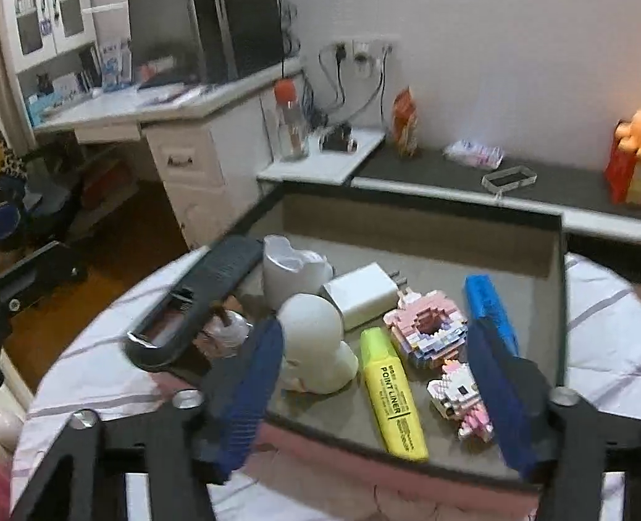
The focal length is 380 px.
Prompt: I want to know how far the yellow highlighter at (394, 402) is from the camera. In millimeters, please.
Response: around 227 mm

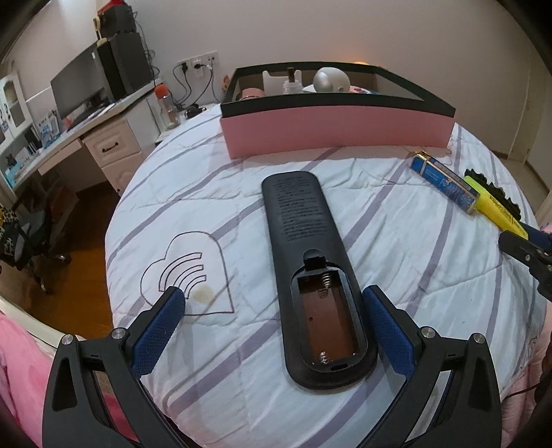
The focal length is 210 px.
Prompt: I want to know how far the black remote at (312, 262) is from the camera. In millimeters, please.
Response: around 109 mm

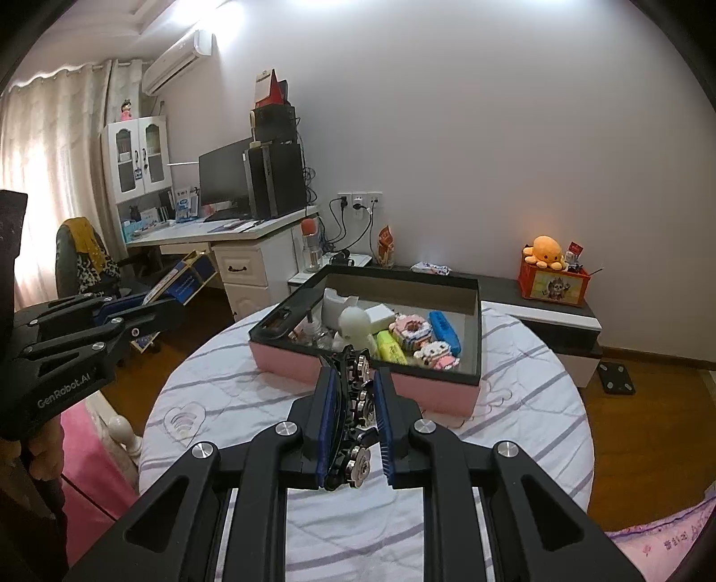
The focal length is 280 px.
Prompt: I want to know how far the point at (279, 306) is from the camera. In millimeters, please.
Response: around 388 mm

